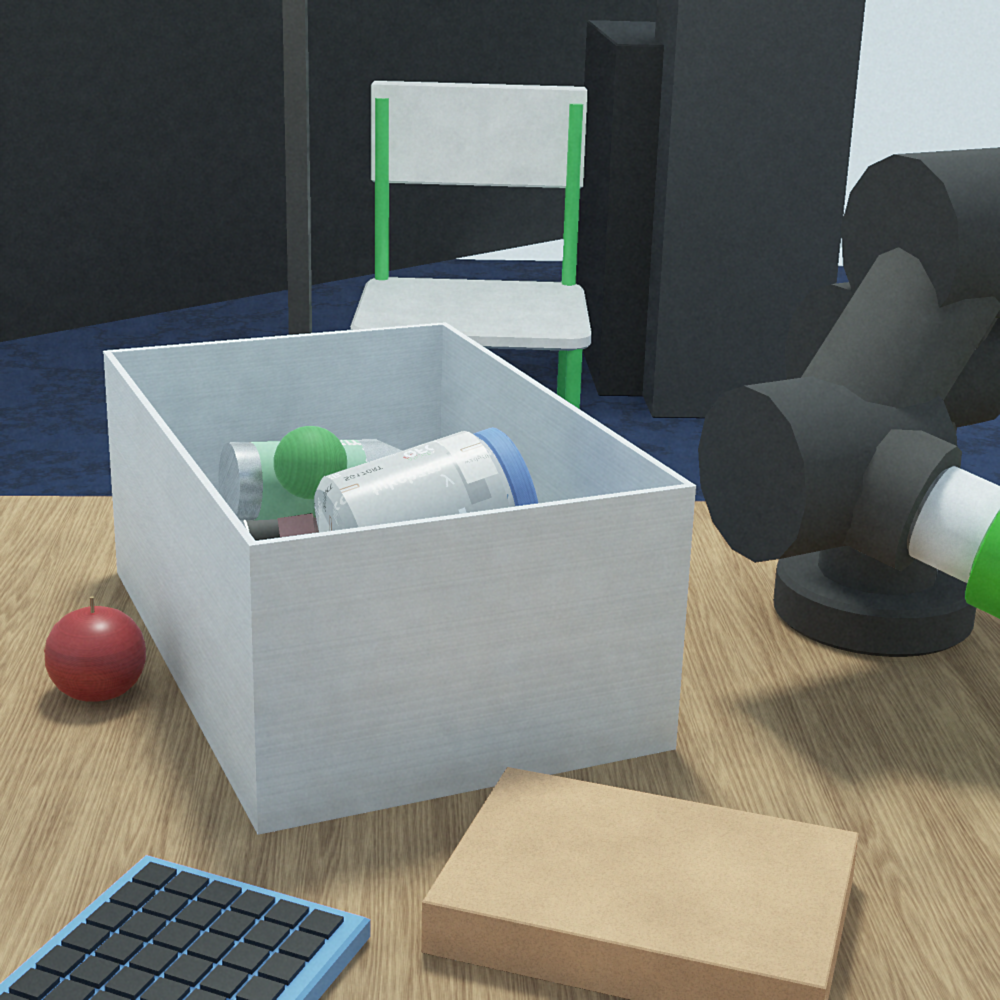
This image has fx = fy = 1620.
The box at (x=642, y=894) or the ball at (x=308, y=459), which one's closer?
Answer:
the box
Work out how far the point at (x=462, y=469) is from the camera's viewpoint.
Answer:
94.9cm
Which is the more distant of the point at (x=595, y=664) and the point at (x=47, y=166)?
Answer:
the point at (x=47, y=166)
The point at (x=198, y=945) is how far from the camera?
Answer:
76.2cm
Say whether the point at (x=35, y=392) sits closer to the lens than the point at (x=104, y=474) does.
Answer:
no
